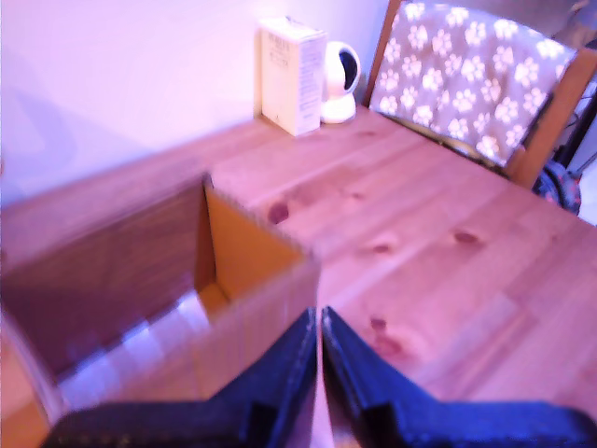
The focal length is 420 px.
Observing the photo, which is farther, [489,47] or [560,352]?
[489,47]

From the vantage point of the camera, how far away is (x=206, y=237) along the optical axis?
0.321 m

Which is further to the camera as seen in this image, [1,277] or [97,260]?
[97,260]

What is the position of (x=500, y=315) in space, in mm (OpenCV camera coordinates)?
(201, 90, 429)

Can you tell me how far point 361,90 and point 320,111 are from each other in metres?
0.138

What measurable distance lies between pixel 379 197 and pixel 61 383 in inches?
16.04

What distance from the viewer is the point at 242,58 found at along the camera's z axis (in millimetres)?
613

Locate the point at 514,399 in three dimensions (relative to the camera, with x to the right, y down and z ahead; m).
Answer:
(0.183, 0.148, 0.364)

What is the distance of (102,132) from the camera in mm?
544

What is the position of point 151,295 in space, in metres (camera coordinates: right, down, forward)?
(-0.114, 0.052, 0.321)

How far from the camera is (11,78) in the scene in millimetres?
444

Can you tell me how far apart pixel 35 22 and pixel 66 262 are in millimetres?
316

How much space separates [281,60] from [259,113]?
0.119m

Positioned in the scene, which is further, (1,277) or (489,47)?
(489,47)

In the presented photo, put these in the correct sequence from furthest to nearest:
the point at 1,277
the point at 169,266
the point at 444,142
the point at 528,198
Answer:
the point at 444,142 → the point at 528,198 → the point at 169,266 → the point at 1,277

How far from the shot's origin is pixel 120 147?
22.57 inches

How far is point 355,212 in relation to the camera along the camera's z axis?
0.538 meters

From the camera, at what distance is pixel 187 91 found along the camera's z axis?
587mm

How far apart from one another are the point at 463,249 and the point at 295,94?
0.317 metres

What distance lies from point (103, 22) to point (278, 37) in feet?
0.729

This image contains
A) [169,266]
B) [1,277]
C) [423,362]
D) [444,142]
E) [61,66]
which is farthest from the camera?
[444,142]

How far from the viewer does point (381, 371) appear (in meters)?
0.087

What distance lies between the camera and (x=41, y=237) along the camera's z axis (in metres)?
0.481
